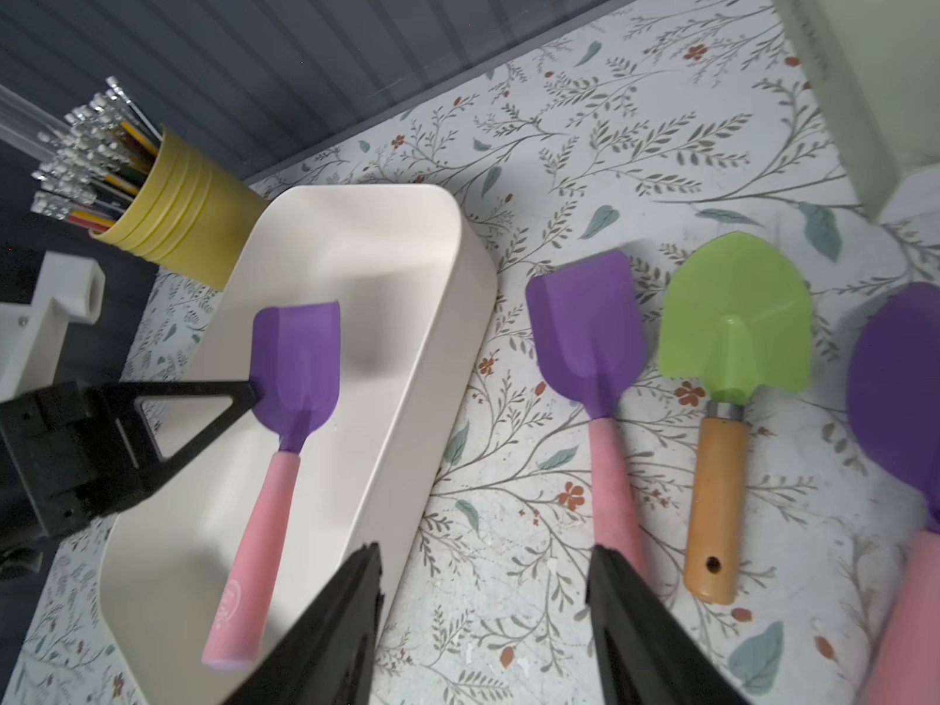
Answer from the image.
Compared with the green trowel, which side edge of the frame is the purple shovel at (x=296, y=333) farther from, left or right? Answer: Right
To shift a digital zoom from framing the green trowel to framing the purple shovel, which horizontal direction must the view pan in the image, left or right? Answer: Left
